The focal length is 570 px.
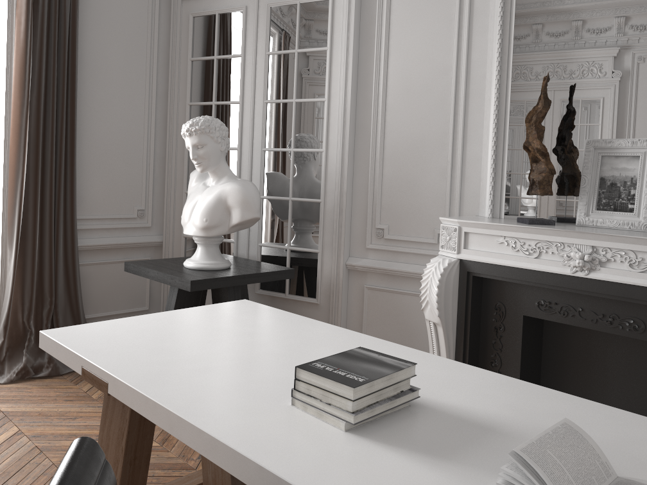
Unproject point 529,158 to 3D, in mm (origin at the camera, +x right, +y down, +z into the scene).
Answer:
(1032, -422, 2810)

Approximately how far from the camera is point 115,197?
13.7 ft

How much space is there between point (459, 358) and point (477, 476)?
184 cm

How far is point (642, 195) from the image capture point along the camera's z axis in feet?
8.57

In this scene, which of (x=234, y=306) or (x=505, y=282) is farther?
(x=505, y=282)

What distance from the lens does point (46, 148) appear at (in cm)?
369

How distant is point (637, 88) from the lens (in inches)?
103

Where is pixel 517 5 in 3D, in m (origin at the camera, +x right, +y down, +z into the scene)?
(1.06, -1.29, 3.00)

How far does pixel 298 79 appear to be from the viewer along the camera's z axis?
3746 mm

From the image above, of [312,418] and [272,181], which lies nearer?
[312,418]

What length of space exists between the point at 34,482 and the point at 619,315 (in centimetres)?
260

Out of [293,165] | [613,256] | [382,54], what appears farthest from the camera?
[293,165]

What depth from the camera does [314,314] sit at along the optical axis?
3824 mm

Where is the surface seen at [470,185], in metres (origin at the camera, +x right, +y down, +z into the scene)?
(0.86, -0.34, 3.31)

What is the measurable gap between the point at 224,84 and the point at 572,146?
2411 millimetres

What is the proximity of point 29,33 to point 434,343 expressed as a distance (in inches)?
122

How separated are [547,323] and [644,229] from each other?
70 cm

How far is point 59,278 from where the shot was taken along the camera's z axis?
150 inches

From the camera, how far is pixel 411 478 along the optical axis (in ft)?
3.74

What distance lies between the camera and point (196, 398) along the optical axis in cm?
148

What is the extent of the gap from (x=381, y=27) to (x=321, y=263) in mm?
1563

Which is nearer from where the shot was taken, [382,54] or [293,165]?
[382,54]

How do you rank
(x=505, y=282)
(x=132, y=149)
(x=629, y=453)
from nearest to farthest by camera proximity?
(x=629, y=453)
(x=505, y=282)
(x=132, y=149)
